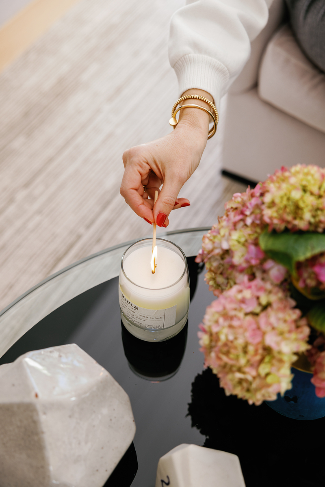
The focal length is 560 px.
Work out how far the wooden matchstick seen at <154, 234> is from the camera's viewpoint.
The estimated depth of the wooden matchstick seen at <154, 234> from the camera is 24.9 inches.

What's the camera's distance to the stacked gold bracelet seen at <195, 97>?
The estimated depth of the stacked gold bracelet seen at <195, 97> from the camera is 31.9 inches.

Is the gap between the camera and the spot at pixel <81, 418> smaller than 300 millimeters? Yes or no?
No.

